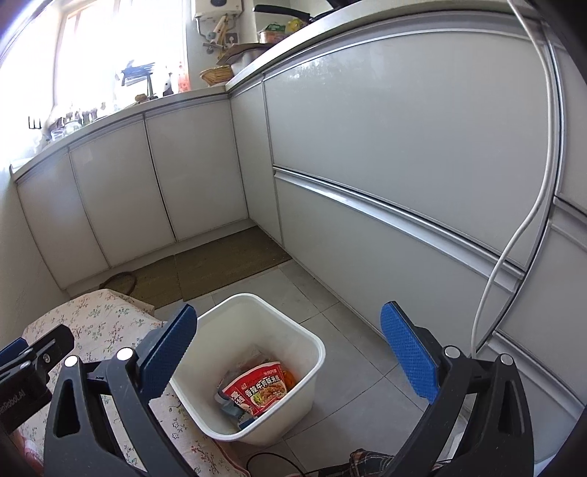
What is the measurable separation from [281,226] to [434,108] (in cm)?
66.0

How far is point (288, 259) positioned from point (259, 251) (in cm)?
15.2

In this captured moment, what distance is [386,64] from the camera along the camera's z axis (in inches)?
9.46

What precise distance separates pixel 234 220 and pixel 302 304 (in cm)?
61.2

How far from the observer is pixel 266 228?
3.215 feet

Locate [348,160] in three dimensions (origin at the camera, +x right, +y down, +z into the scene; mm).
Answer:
(117, -160, 410)

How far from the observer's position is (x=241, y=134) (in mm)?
874

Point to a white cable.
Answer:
(514, 239)

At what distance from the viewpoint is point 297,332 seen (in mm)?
343

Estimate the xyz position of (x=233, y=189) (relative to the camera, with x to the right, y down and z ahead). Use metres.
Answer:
(-0.272, -0.262, 1.063)

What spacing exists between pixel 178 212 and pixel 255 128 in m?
0.534

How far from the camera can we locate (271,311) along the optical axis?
38.3cm

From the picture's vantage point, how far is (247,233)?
3.833 feet

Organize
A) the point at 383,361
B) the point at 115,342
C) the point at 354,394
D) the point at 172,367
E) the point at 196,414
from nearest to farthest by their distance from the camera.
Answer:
the point at 172,367 → the point at 196,414 → the point at 115,342 → the point at 354,394 → the point at 383,361

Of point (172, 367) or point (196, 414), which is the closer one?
point (172, 367)

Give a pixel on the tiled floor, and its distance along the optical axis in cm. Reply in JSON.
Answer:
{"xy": [330, 305], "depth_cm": 71.1}

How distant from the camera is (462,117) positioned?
186 millimetres

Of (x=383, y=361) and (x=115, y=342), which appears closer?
(x=115, y=342)

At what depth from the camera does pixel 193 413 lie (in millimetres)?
218
